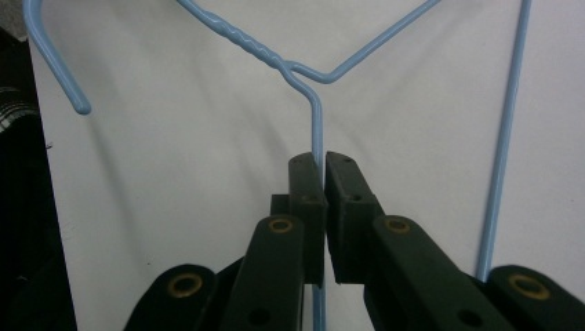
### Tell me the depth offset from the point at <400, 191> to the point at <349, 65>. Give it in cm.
Along the optical axis, the point at <349, 65> is offset behind the point at <400, 191> by 2.9cm.

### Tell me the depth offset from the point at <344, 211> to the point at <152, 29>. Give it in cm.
Along the optical axis, the point at <152, 29> is offset behind the point at <344, 211> by 11.5cm.

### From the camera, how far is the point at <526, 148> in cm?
Along the camera's viewing axis, the point at <526, 148> is 15.6cm out.

